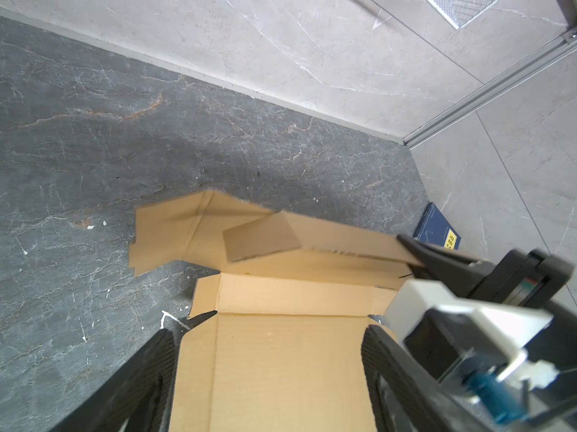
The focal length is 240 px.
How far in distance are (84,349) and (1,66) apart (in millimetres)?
333

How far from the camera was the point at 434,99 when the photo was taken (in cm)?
69.3

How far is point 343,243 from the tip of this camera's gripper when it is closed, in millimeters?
109

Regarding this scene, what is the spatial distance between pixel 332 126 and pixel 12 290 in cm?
61.8

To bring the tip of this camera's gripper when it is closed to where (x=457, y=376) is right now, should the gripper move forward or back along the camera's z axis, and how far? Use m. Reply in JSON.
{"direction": "forward", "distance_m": 0.028}

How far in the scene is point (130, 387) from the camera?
0.230ft

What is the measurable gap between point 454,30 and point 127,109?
0.633 m

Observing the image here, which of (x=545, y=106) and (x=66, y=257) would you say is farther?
(x=545, y=106)

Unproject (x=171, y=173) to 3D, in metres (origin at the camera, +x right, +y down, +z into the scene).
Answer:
(-0.174, -0.059, 0.344)

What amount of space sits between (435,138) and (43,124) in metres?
0.953

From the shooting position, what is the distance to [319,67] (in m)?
0.511

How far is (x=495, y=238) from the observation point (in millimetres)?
708

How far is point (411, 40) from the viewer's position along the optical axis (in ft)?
1.635

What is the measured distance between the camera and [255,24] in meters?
0.398

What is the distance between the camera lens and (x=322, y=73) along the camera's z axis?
52.3 centimetres

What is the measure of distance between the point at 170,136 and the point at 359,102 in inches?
19.09

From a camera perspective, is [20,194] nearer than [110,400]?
No

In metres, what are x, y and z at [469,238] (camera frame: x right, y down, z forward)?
(0.521, 0.058, 0.753)

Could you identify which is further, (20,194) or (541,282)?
(20,194)

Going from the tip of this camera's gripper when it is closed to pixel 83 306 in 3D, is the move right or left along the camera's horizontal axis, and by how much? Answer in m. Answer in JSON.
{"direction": "left", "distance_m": 0.211}

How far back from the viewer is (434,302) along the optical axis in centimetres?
14.0

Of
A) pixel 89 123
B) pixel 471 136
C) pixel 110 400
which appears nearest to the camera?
pixel 110 400

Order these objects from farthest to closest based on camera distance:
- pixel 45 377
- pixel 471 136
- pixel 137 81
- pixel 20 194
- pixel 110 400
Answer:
pixel 471 136, pixel 137 81, pixel 20 194, pixel 45 377, pixel 110 400

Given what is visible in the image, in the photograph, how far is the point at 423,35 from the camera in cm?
49.6

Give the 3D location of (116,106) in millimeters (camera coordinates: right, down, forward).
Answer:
(-251, -149, 326)

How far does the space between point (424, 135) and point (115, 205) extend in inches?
34.47

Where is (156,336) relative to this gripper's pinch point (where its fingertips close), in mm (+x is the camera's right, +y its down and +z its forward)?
(-40, -5, -9)
